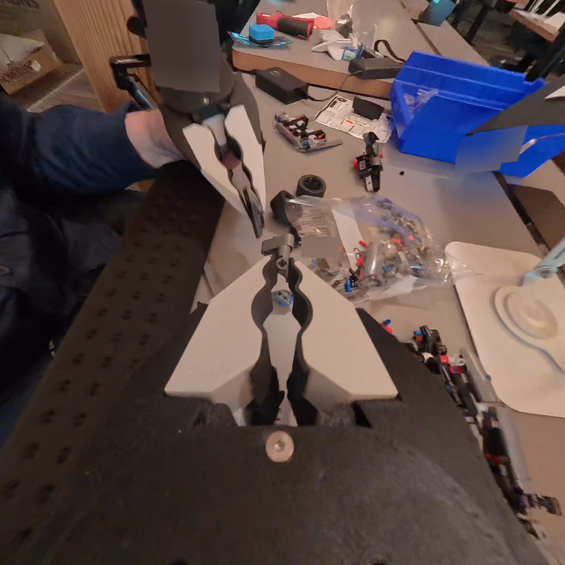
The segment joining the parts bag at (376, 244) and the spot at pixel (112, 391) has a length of three hundred twenty-four millimetres.
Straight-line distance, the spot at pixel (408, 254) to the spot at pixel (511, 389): one hundred eighty-four millimetres.
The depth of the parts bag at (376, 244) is three hundred nineteen millimetres.
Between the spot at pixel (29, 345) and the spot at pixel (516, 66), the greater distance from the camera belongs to the spot at pixel (516, 66).
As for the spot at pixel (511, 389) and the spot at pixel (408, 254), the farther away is the spot at pixel (408, 254).
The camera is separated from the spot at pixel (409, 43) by seven hundred seventy-three millimetres.
